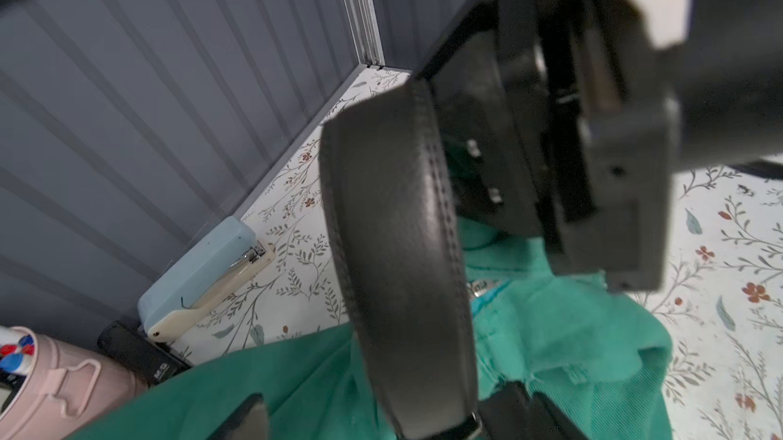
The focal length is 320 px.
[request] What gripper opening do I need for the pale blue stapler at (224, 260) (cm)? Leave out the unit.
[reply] 6
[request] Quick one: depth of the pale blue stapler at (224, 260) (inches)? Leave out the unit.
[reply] 14
